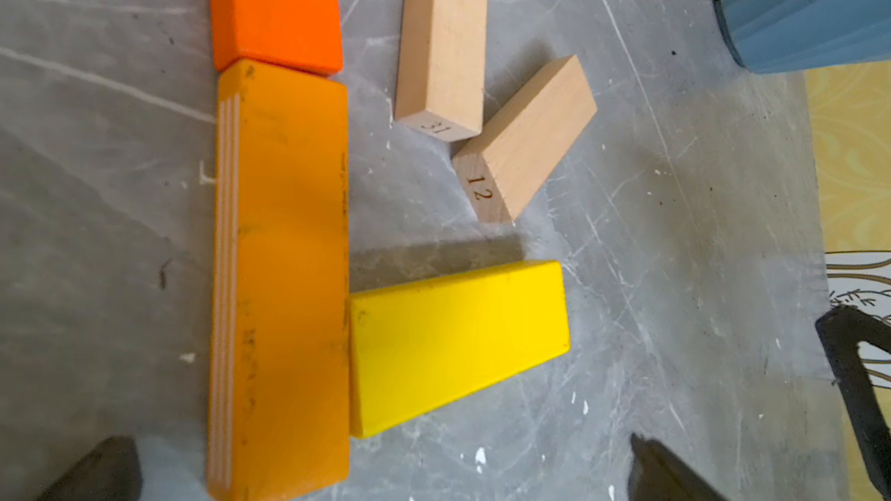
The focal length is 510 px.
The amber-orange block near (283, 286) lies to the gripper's left.
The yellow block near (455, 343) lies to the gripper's right.
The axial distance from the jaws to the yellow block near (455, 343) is 4.3cm.
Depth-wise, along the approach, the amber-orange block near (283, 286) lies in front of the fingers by 2.6cm.
